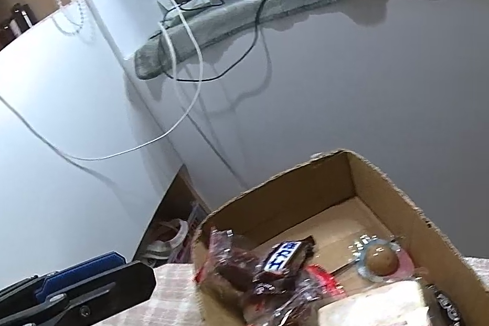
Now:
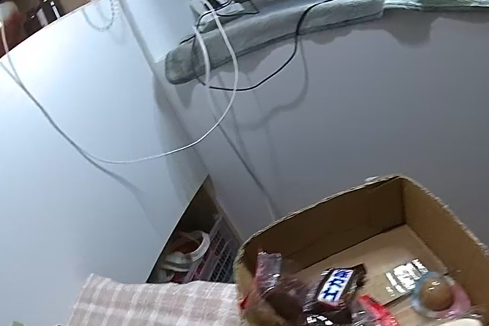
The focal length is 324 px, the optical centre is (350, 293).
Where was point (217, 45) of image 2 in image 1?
[182, 39]
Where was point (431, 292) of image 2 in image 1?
[375, 258]
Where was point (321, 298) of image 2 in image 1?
[267, 268]
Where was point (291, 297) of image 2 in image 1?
[242, 269]
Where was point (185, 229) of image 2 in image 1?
[164, 218]
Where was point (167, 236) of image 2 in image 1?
[145, 225]
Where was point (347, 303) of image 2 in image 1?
[293, 271]
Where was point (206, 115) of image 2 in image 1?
[175, 106]
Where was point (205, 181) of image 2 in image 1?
[180, 170]
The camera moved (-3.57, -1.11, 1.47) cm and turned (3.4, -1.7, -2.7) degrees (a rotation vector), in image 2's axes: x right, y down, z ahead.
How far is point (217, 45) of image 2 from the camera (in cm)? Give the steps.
Same point in image 1: (182, 39)
Lens distortion: too large to triangulate
Depth by eye ≈ 40.4 cm
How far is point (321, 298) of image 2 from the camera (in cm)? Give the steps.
Same point in image 1: (267, 268)
Lens distortion: small
Corrected for the turn = (267, 268) rotated by (-3.4, 1.7, 2.7) degrees = (278, 284)
Shift in x = 278 − 321 = -43 px
Pixels from centre = 278 − 350 = -72 px
Depth = (focal length × move right − pixels from centre × move ahead) / shift = (324 × (-3.57) − (-72) × 1.47) / (-43) = (-1156.68 − (-105.84)) / (-43) = -1050.84 / (-43) = 24.4 cm
